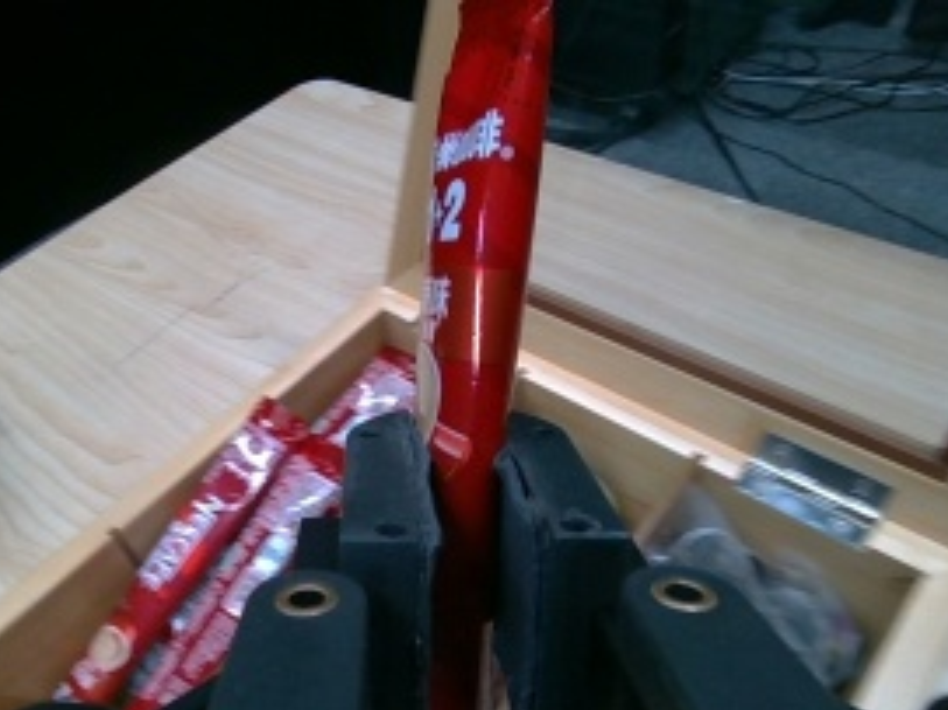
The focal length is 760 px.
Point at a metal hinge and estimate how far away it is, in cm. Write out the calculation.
Position in the image: (816, 491)
Edges: (801, 518), (828, 458)
Span in the image = √((828 − 801)² + (518 − 458)²) = 66 px
Real span ≈ 2.0 cm
Depth = focal length × real span / span in the image = 760 × 2.0 / 66 = 23.0 cm
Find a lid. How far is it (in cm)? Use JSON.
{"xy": [778, 327], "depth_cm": 37.5}
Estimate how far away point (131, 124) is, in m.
1.369
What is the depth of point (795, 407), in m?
0.232
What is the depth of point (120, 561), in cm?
26.5
